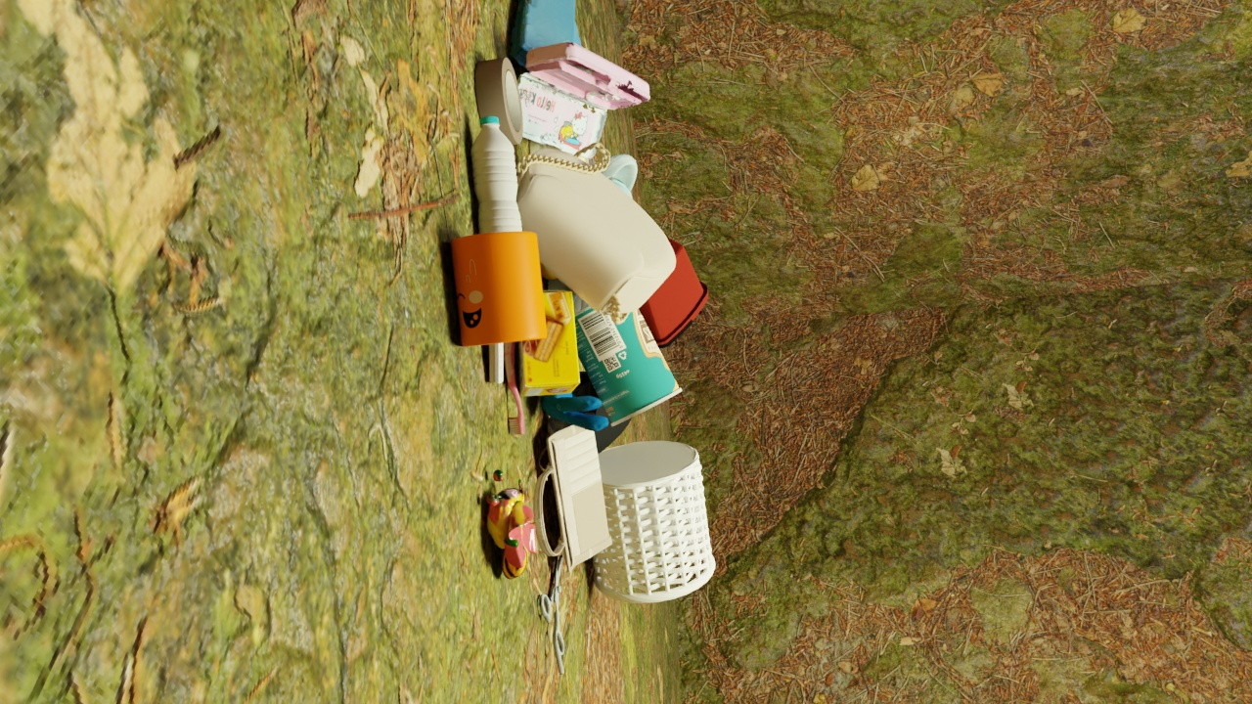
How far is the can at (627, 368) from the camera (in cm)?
113.3
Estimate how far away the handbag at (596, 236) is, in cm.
104.8
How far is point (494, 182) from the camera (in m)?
0.891
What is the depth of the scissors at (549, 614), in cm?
107.5
